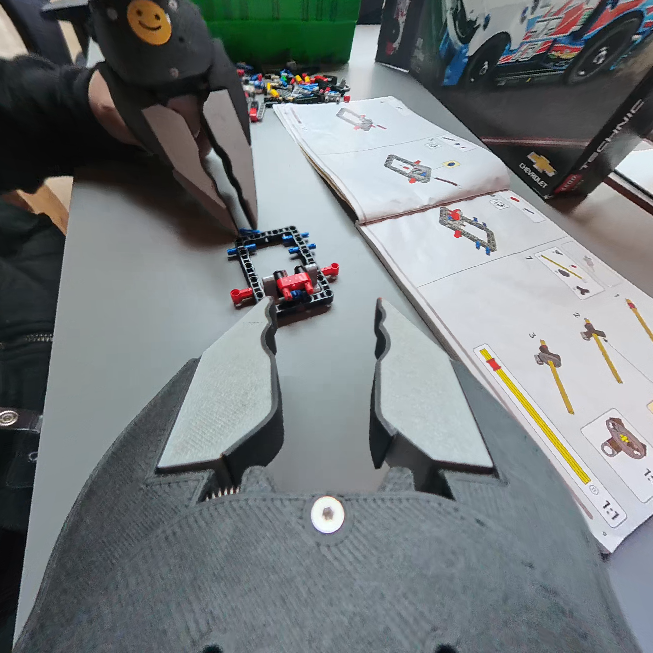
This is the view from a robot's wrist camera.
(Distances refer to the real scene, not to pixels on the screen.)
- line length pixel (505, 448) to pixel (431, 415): 1.8 cm
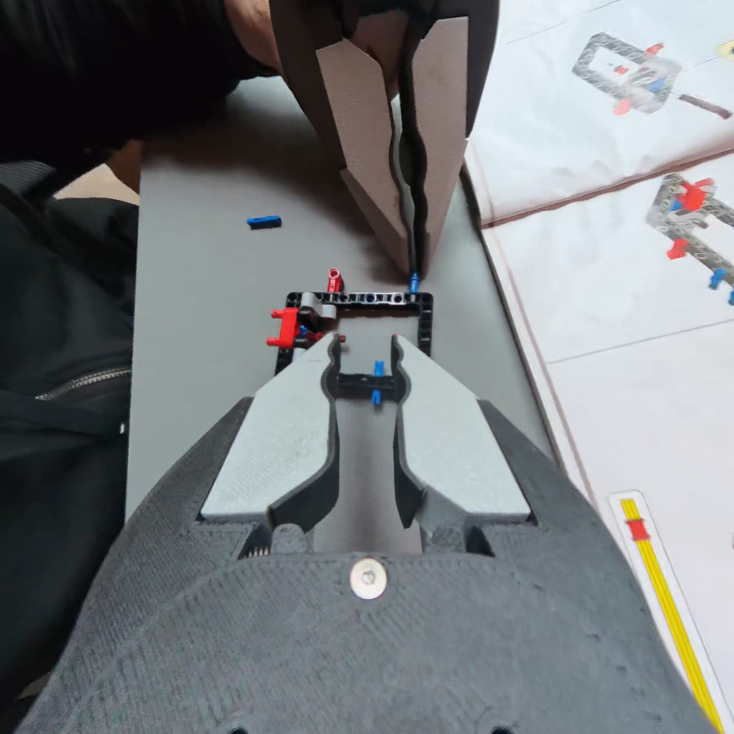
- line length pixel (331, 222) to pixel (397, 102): 10.0 cm
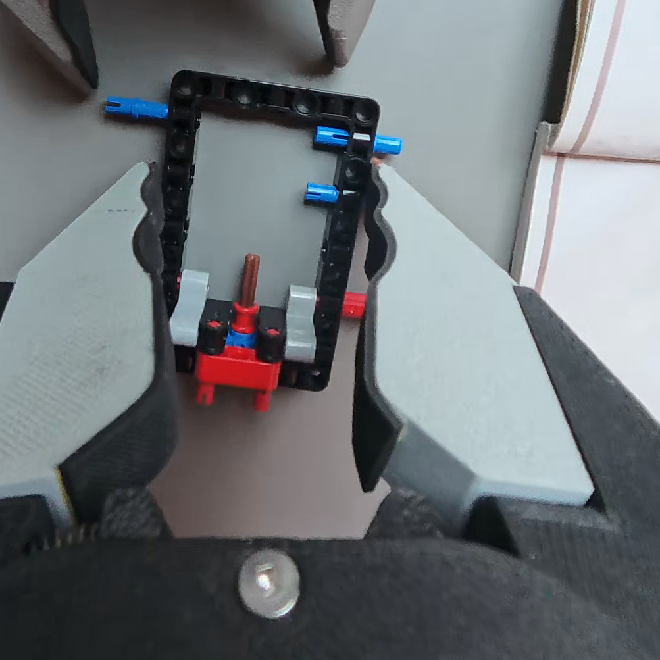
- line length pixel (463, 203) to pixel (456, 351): 8.6 cm
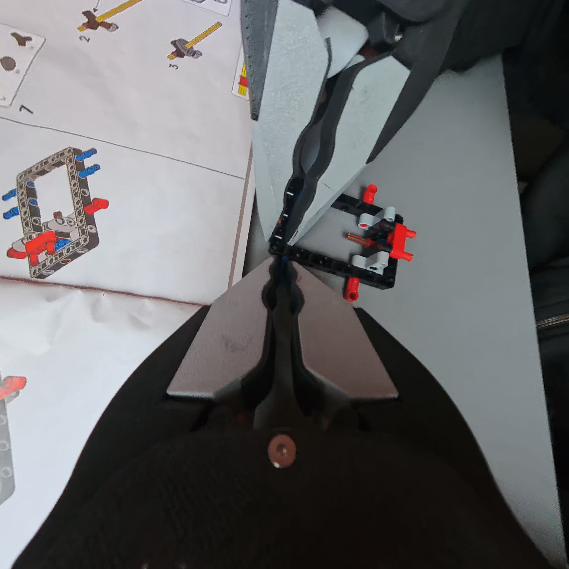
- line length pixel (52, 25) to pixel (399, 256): 25.3 cm
